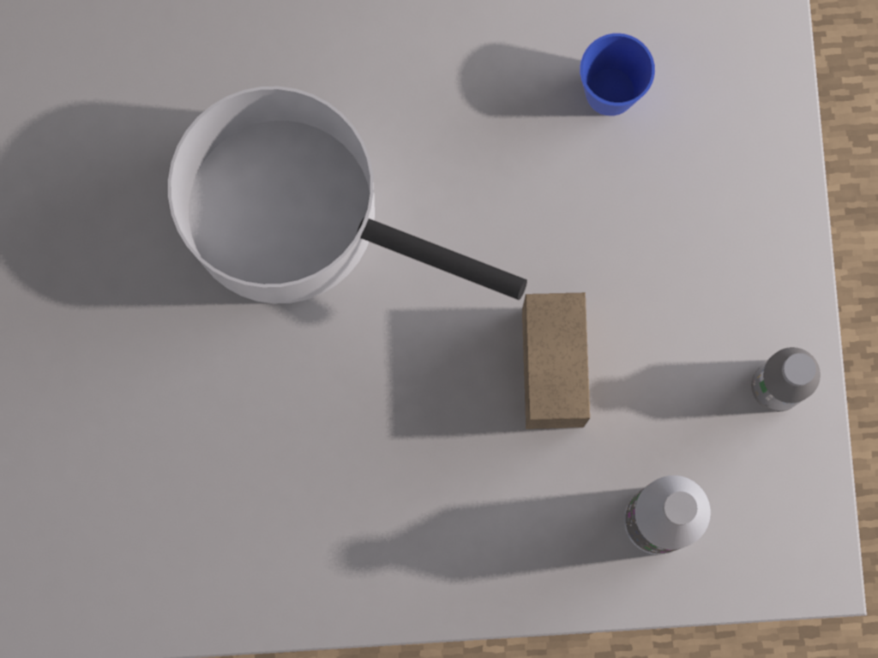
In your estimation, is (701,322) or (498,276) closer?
(498,276)

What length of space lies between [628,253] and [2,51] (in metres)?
0.682

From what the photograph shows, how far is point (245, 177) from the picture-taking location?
2.080 m

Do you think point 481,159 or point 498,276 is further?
point 481,159

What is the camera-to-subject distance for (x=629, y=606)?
201.8 centimetres

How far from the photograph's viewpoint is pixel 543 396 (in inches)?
77.05

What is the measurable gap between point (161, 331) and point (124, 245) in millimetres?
98

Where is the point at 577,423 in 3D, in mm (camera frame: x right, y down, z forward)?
(137, 94, 2002)

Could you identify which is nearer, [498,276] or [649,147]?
[498,276]

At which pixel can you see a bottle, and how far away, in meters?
(667, 515), 1.832 meters

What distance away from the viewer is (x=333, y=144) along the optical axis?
2.085 meters

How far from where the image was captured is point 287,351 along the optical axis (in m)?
2.057

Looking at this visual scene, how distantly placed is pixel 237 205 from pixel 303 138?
3.82 inches

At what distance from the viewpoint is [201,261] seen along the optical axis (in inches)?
76.95

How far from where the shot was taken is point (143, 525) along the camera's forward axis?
203.1 centimetres

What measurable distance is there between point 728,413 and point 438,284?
0.322 meters

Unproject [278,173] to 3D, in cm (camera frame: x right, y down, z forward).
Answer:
(-16.5, -16.0, 208.1)

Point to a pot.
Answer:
[290,200]

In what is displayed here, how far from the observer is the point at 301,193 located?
2.078 m
